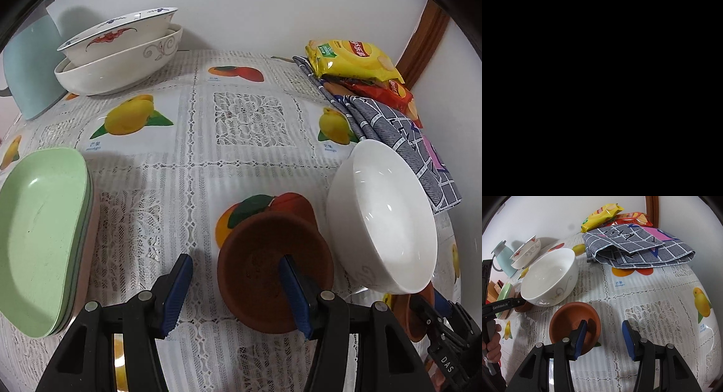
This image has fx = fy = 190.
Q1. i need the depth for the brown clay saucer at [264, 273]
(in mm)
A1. The z-distance from the camera to the brown clay saucer at [264, 273] is 112 millimeters.

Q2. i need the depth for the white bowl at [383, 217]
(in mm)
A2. The z-distance from the camera to the white bowl at [383, 217] is 146 millimeters.

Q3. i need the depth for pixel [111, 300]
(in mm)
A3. The z-distance from the camera to pixel [111, 300] is 94 millimeters.

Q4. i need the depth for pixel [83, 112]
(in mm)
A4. The z-distance from the camera to pixel [83, 112] is 167 millimeters.

